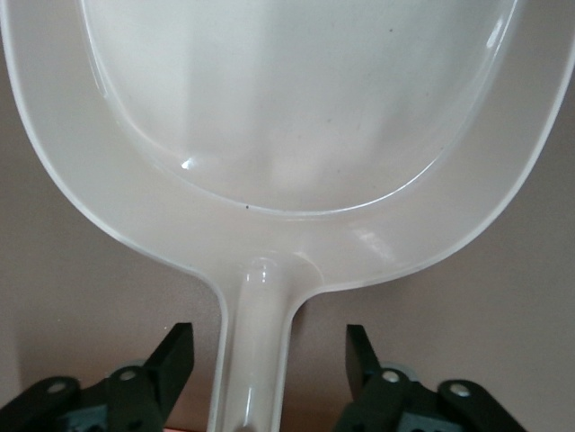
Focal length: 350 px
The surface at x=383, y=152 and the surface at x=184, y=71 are 4.3 in apart.
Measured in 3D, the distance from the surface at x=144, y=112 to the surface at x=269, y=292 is 4.3 in.
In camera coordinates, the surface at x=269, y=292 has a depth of 6.0 in.
